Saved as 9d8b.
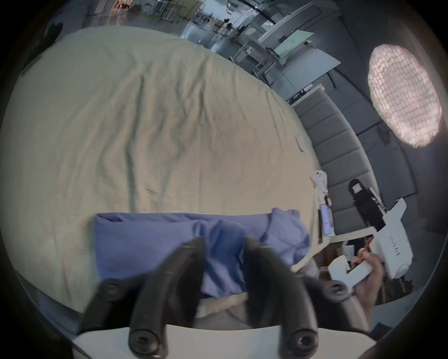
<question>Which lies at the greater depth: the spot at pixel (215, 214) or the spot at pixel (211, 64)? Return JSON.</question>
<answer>{"answer": "spot at pixel (211, 64)"}</answer>
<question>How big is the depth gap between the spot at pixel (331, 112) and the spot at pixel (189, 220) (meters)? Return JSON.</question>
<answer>{"answer_m": 0.508}</answer>
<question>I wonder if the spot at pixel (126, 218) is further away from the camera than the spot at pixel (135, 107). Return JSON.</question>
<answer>{"answer": false}</answer>
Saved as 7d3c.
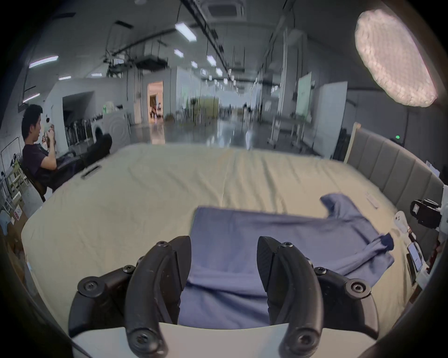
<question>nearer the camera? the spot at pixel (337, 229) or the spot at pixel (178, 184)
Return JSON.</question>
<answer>{"answer": "spot at pixel (337, 229)"}</answer>
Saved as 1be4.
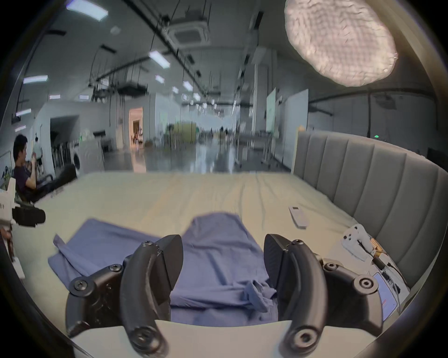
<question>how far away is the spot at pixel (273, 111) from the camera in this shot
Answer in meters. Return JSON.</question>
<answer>{"answer_m": 3.393}</answer>
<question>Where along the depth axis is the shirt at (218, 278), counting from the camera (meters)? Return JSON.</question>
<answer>{"answer_m": 0.253}</answer>
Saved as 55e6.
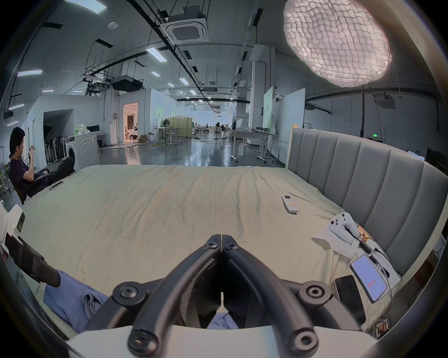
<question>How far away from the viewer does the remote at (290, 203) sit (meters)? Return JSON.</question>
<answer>{"answer_m": 0.548}</answer>
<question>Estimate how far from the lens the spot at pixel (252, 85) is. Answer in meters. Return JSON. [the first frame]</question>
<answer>{"answer_m": 0.629}</answer>
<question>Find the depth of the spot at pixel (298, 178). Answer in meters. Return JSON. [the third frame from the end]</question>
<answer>{"answer_m": 0.591}</answer>
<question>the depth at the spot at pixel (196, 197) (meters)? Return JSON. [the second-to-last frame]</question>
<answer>{"answer_m": 0.613}</answer>
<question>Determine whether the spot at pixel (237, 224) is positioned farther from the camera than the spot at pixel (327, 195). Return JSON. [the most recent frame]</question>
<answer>{"answer": false}</answer>
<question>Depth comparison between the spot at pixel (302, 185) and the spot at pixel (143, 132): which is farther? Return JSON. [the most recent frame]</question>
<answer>{"answer": "spot at pixel (143, 132)"}</answer>
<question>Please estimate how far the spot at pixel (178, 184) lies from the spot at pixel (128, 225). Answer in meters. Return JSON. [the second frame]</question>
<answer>{"answer_m": 0.237}</answer>
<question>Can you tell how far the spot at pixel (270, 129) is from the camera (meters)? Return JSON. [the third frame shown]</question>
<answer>{"answer_m": 3.683}</answer>
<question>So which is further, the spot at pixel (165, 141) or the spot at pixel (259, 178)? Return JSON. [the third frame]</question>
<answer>{"answer": "spot at pixel (165, 141)"}</answer>
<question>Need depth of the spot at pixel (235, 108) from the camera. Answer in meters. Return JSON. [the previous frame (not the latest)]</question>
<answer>{"answer_m": 6.332}</answer>
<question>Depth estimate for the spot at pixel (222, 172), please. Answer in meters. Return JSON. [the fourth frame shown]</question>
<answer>{"answer_m": 0.904}</answer>
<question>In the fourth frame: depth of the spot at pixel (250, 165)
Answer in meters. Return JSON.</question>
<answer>{"answer_m": 2.957}</answer>
